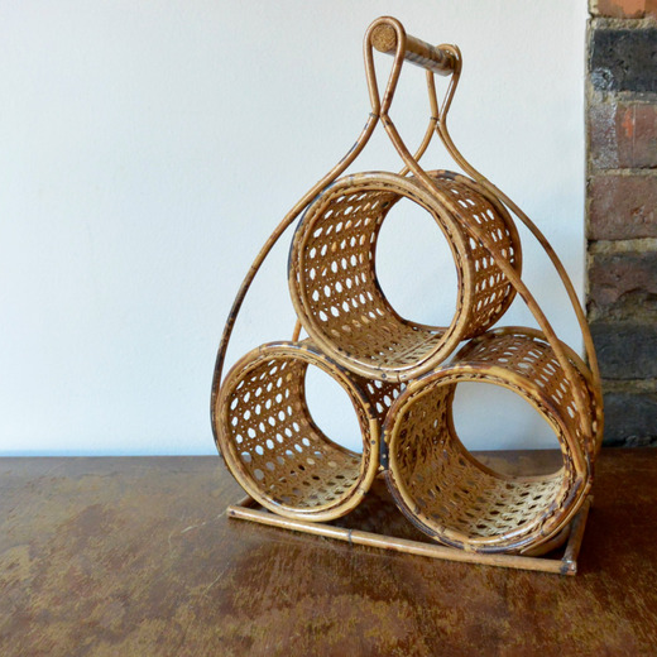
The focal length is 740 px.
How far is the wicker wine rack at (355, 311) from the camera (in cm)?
58.4
